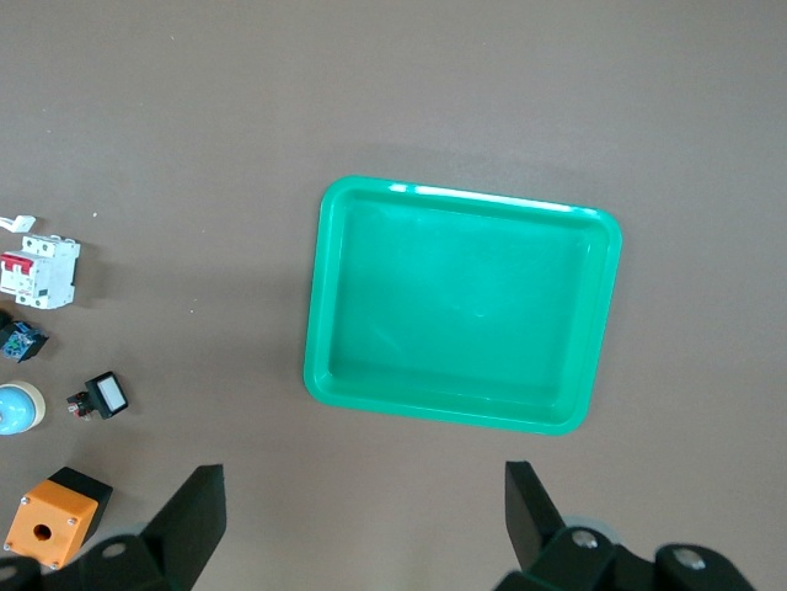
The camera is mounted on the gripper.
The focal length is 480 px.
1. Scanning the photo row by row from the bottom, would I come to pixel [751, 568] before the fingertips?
Yes.
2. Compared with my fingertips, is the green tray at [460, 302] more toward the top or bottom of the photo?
Top.
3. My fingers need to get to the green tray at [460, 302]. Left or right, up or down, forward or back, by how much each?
Right: 3.5 inches; up: 0.3 inches; forward: 15.7 inches.
